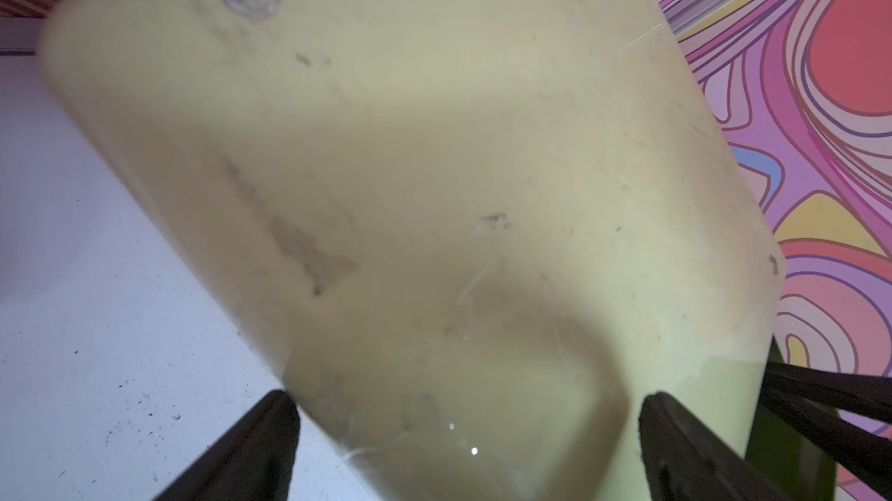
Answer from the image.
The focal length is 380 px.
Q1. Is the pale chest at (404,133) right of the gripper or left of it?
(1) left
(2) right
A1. 1

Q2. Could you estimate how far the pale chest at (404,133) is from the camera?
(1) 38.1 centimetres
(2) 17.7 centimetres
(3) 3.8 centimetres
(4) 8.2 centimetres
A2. 4

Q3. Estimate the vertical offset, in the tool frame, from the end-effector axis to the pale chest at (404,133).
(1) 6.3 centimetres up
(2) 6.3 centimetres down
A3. 1

